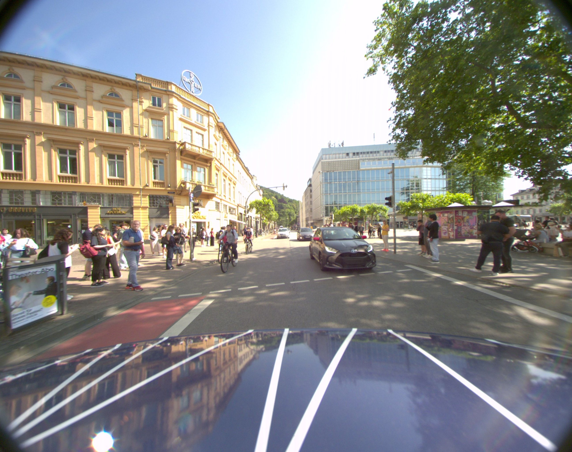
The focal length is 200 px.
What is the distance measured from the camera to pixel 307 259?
9.88 m

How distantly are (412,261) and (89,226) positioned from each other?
996 inches

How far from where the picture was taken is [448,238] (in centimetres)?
1767

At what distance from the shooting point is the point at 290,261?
31.1ft

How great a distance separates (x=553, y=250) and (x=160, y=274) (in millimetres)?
15858

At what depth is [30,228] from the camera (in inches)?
916

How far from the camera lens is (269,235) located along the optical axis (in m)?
40.3

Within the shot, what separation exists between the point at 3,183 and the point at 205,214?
15432 millimetres

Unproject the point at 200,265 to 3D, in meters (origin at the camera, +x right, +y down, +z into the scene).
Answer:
(-3.99, 1.73, 9.27)

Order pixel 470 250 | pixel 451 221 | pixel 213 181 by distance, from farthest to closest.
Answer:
1. pixel 213 181
2. pixel 451 221
3. pixel 470 250

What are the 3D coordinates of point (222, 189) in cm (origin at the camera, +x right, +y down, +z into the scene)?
(-913, -548, 2846)

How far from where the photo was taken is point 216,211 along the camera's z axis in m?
25.5

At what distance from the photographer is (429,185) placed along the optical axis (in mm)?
71400

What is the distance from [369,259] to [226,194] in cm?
2591

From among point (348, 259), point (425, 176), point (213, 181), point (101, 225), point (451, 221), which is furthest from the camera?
point (425, 176)

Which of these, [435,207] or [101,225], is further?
[435,207]

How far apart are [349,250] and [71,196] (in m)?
25.9

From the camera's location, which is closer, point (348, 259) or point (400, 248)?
point (348, 259)

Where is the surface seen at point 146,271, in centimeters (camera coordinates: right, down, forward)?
(-564, 172, 805)

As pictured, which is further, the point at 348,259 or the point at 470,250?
the point at 470,250

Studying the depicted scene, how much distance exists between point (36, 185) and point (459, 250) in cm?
3178

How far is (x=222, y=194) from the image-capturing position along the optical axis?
28.5 m

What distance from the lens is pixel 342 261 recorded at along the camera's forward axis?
22.1 ft
